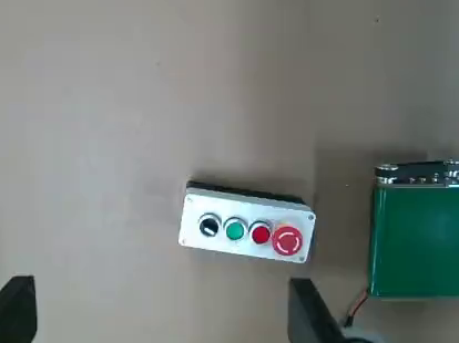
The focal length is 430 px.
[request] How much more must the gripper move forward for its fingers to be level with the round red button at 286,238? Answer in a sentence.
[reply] In the pointing direction, the distance still to close between the jaws and the round red button at 286,238 is 37.1 cm.
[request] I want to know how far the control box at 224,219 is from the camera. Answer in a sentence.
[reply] From the look of it, the control box at 224,219 is 55.3 cm from the camera.
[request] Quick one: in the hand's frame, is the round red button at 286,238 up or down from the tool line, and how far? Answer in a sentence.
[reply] The gripper's vertical error to the round red button at 286,238, expressed in its own frame, is 11.3 cm down.
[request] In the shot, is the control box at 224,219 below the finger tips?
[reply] No.
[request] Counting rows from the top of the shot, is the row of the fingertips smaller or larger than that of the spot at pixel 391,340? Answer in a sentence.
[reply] The row number is smaller for the fingertips.
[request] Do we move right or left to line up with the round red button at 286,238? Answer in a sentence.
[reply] To grasp the round red button at 286,238, the jaws have to slide right.
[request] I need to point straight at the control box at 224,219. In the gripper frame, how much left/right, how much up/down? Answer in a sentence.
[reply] To line the gripper up with the control box at 224,219 in its own frame, it should move 4.8 cm to the right and 9.4 cm down.
